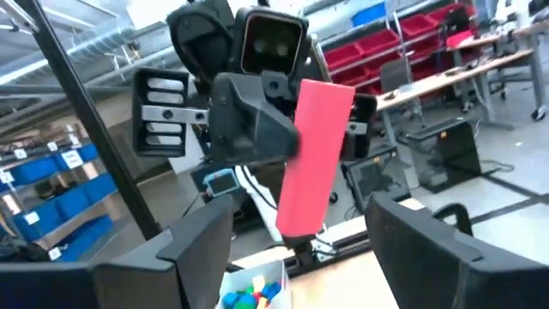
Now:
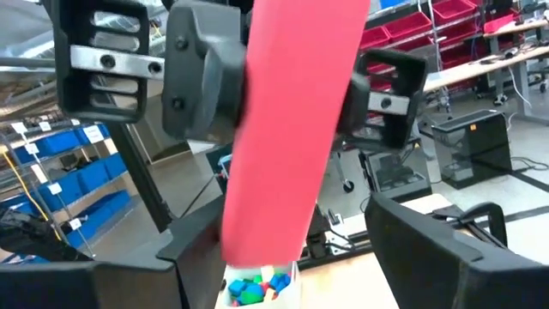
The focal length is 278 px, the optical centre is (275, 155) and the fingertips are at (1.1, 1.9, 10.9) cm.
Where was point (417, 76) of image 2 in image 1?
[369, 109]
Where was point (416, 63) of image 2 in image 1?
[367, 100]
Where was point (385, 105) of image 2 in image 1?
[352, 128]
